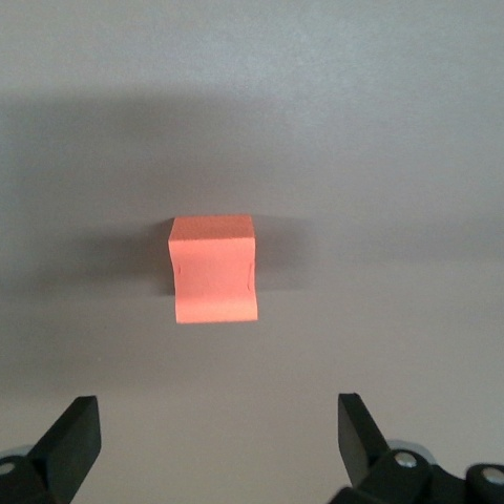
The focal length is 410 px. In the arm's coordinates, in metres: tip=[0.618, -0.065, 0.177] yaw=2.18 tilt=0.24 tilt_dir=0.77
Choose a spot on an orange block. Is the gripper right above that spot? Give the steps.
Orange block: at (212, 249)
Where the gripper would land: (221, 274)
Error right in the picture ≈ -0.005 m
Error up in the picture ≈ 0.018 m
Picture right, in the arm's axes = (cos(yaw), sin(yaw)) = (cos(2.18), sin(2.18)) = (-0.572, 0.820)
Picture up, in the arm's axes = (-sin(yaw), cos(yaw)) = (-0.820, -0.572)
Move = error right * picture right + error up * picture up = -0.005 * (-0.572, 0.820) + 0.018 * (-0.820, -0.572) = (-0.012, -0.014) m
New position = tip + move = (0.618, -0.065) + (-0.012, -0.014) = (0.606, -0.079) m
Distance to move = sqrt((-0.012)^2 + (-0.014)^2) = 0.018 m
Lined up (within 0.02 m)? 0.018 < 0.02, so yes
